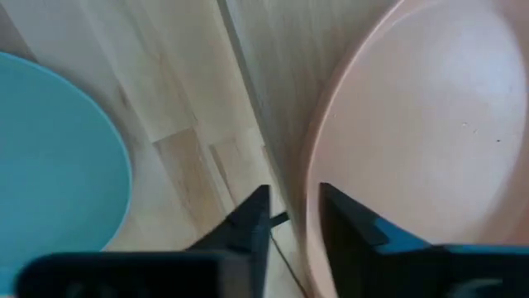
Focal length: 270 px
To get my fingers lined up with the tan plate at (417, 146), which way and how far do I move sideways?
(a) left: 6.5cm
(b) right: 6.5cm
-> b
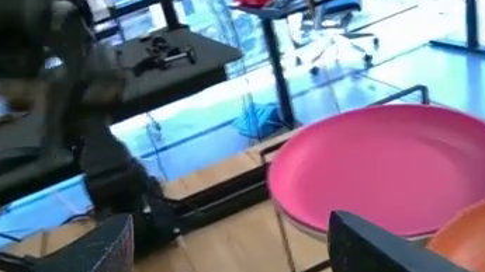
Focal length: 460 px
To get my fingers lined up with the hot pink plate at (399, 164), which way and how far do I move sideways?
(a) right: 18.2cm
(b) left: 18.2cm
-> a
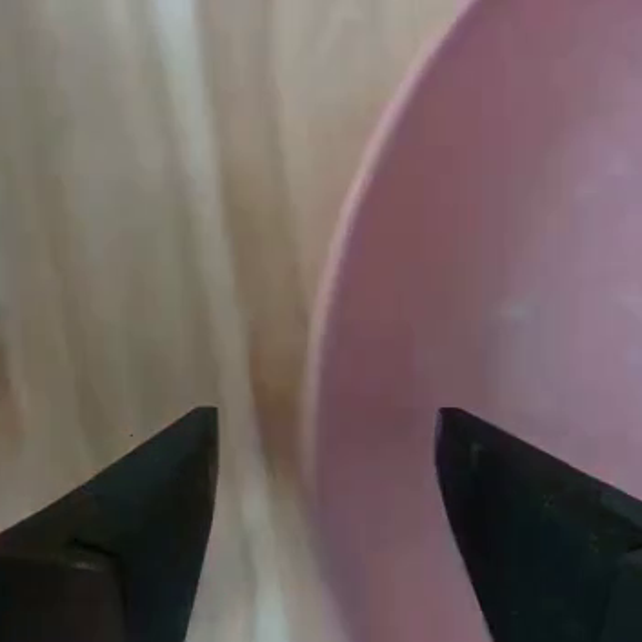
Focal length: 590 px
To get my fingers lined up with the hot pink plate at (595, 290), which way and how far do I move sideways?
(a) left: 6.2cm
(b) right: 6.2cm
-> b
